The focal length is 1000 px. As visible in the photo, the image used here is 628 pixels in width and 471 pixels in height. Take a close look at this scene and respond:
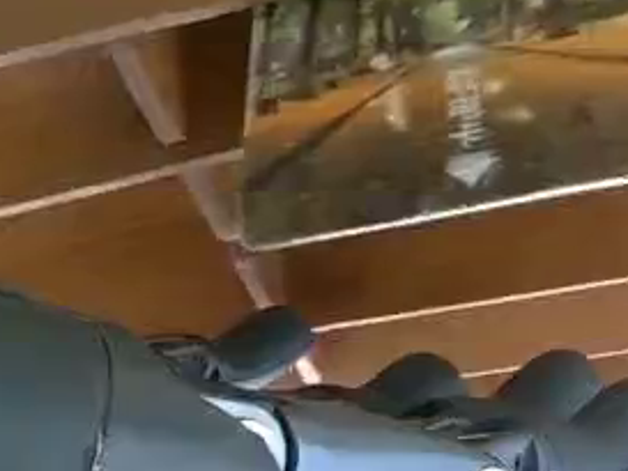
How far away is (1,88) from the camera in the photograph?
0.570 ft

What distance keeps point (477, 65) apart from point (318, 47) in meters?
0.022

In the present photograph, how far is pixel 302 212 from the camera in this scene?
0.370 ft

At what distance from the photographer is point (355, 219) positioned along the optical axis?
4.32 inches

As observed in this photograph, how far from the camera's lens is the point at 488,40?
11.8 centimetres

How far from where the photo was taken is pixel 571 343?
0.203 metres

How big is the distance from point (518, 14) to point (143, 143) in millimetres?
68

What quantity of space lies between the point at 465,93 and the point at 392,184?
1.5cm

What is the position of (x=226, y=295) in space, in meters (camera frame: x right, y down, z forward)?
(-0.017, 0.011, 0.201)

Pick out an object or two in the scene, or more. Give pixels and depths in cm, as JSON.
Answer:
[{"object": "card", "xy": [472, 79], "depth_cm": 11.5}]

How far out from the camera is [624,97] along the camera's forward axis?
10.6cm

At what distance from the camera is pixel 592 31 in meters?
0.113

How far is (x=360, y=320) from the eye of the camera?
19.2cm

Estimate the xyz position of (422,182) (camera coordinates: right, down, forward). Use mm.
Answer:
(12, -6, 109)

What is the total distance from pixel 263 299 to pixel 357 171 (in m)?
0.078
